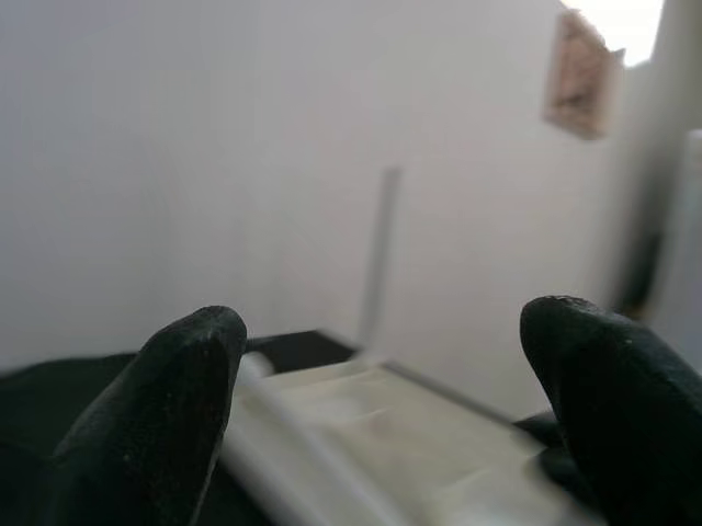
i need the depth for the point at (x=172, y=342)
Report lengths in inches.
3.0 inches
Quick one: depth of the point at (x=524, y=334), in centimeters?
9.8 centimeters
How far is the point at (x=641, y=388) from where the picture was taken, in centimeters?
6.5 centimeters
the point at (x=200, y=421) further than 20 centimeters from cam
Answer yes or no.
No
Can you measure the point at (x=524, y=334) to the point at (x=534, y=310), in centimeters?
0.6 centimeters
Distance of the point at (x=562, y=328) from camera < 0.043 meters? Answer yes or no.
No
